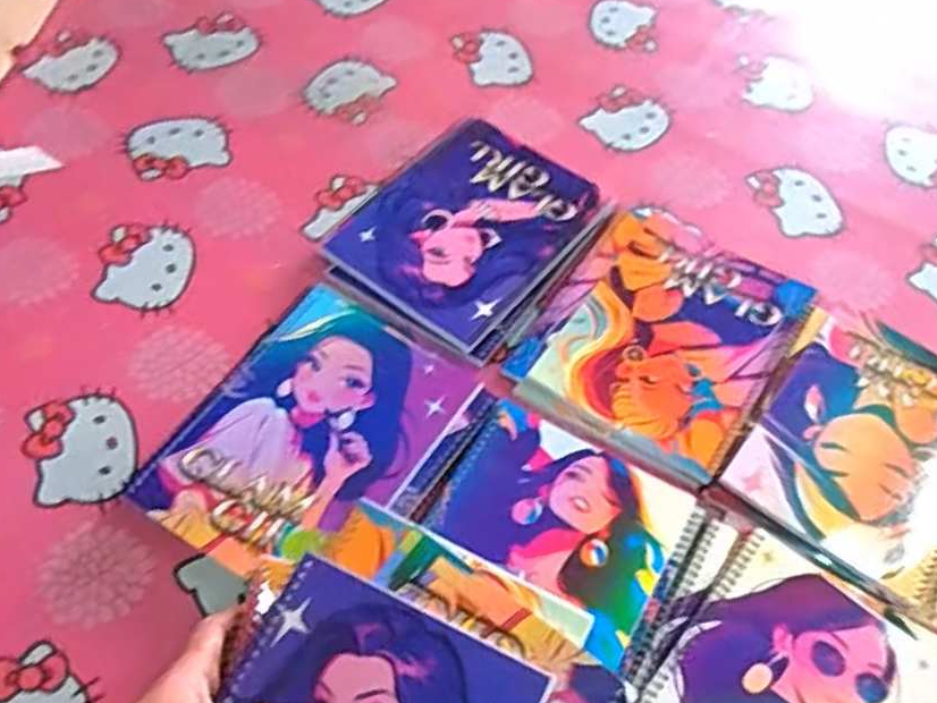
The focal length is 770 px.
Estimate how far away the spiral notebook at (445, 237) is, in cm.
62.4
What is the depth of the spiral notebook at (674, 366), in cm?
58.8
